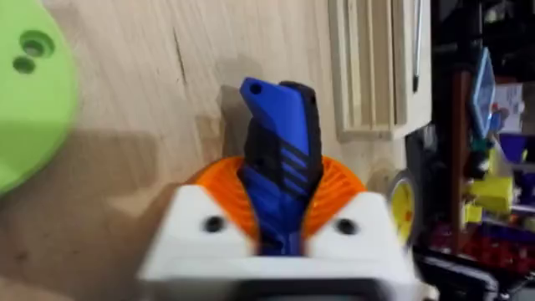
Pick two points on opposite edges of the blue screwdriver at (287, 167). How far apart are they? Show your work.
Physical size ~ 4.6 cm
Endpoints: (242, 166), (322, 168)
Apparent size = sqrt((322 - 242)**2 + (168 - 166)**2) = 80 px
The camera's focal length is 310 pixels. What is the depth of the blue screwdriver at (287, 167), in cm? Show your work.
Distance = focal length * physical size / apparent size = 310 * 4.6 / 80 = 17.8 cm
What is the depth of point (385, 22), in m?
0.266
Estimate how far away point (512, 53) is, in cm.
231.8
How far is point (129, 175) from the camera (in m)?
0.154
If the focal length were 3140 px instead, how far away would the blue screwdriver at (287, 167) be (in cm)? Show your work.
Distance = focal length * physical size / apparent size = 3140 * 4.6 / 80 = 180.5 cm
